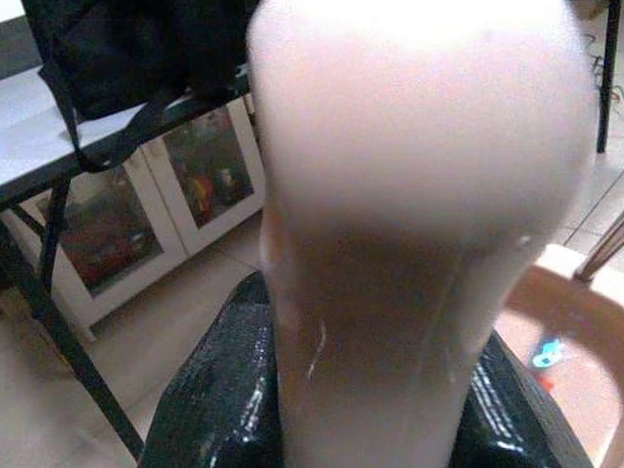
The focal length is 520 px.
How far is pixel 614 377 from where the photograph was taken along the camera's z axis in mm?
437

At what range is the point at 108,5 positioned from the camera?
495 mm

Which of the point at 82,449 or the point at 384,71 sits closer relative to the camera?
the point at 384,71

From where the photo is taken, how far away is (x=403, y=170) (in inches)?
2.18

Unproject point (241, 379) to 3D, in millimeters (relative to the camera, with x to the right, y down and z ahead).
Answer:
(-9, 17, 61)

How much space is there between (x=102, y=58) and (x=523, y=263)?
1.770ft

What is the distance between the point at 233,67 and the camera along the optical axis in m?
0.524

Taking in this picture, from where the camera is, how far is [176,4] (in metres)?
0.458

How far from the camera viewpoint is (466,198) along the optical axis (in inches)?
2.27

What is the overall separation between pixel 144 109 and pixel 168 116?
0.025 meters

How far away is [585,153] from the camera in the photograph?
6.5 cm

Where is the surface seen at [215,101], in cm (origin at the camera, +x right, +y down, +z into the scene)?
(-10.4, -14.2, 54.9)

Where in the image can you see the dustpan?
(612, 368)

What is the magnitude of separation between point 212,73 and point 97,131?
0.423ft

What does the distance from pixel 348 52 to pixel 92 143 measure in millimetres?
486

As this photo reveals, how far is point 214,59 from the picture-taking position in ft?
1.656

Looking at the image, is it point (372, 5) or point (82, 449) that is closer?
point (372, 5)

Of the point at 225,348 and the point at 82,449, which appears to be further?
the point at 82,449
